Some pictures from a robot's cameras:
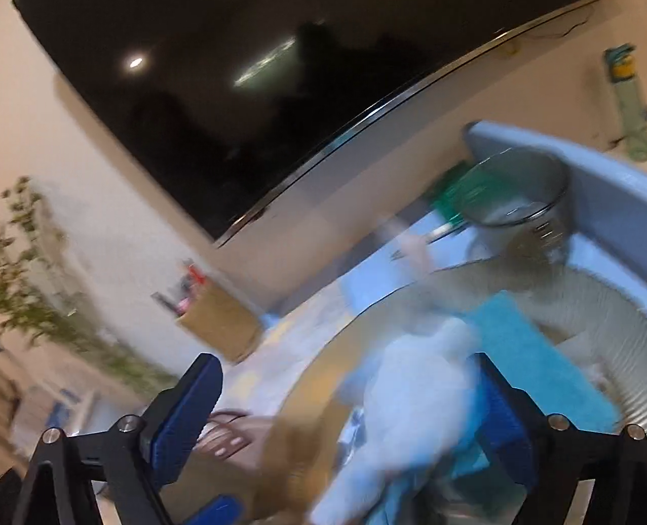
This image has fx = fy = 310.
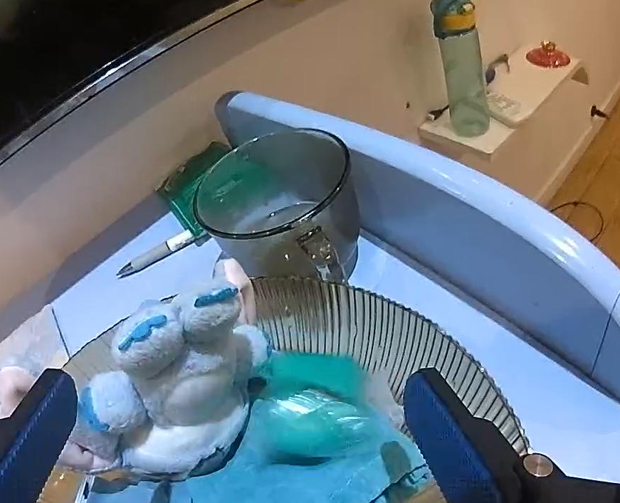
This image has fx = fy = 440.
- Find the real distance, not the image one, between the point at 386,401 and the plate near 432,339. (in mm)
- 36 mm.
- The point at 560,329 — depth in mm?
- 215 mm.
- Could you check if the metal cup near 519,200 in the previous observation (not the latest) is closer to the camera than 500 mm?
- Yes.
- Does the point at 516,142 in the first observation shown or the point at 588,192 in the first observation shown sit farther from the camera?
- The point at 516,142 in the first observation shown.
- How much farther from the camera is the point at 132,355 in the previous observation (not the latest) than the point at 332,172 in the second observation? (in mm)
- 215 mm.
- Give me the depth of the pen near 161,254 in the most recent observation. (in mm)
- 385 mm.
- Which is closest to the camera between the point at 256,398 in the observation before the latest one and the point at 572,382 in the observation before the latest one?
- The point at 572,382 in the observation before the latest one.
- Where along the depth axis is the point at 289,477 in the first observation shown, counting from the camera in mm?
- 204 mm.
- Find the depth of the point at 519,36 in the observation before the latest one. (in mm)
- 319 mm.
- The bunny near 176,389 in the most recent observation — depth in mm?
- 163 mm.
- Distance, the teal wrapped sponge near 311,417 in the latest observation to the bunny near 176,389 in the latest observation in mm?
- 55 mm.
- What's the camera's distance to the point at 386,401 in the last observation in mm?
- 194 mm.
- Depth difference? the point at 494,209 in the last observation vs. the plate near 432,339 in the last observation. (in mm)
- 31 mm.
